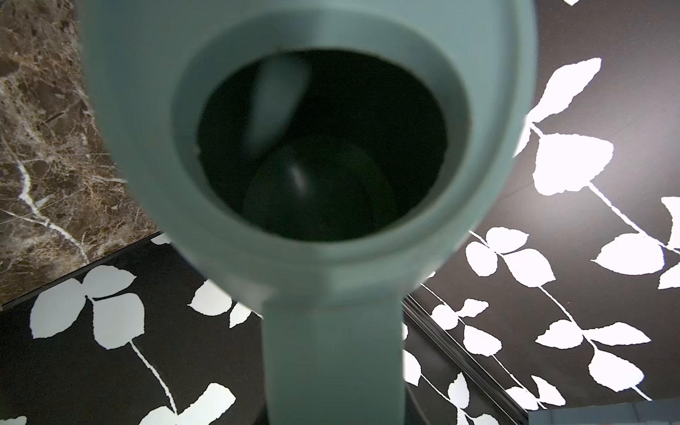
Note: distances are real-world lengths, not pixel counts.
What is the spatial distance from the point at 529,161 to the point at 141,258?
2.533 ft

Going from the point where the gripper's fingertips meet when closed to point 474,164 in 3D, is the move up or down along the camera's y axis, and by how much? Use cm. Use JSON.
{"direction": "up", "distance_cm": 6.0}

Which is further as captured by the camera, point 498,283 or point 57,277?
point 498,283

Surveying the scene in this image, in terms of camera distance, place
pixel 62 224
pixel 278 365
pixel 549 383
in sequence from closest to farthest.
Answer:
pixel 278 365, pixel 62 224, pixel 549 383

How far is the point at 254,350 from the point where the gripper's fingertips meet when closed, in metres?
0.47

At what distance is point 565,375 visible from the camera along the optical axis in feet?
1.83

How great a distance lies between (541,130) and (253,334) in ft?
2.12

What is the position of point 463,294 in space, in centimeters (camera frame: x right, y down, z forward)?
(32.9, 18.4, 61.5)

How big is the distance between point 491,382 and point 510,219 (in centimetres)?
48.0

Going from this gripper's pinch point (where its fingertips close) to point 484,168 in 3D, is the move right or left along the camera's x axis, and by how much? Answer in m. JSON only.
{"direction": "right", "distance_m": 0.025}

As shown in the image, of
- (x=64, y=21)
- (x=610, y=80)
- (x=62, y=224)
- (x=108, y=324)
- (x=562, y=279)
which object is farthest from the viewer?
(x=562, y=279)

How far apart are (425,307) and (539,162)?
1.474 feet

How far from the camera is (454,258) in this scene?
0.59m

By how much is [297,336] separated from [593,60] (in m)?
0.53

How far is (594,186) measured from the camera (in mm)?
394

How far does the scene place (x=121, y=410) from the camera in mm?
366

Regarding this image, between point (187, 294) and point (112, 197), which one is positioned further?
point (187, 294)

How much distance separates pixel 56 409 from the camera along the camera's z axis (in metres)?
0.34

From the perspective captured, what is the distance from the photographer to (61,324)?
0.39m

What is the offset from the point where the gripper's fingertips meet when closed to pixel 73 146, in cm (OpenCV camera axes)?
(-28.6, -12.4, 16.3)

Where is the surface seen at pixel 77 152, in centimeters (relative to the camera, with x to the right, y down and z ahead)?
(-28.8, -6.8, 26.4)

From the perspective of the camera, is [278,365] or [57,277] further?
[57,277]

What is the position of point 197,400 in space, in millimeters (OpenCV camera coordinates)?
(-240, 292, 409)

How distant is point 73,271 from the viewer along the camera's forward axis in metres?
0.36

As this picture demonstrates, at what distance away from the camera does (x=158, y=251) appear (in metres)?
0.51

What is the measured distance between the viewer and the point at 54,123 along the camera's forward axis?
0.23m

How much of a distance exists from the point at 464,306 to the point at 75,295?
827mm
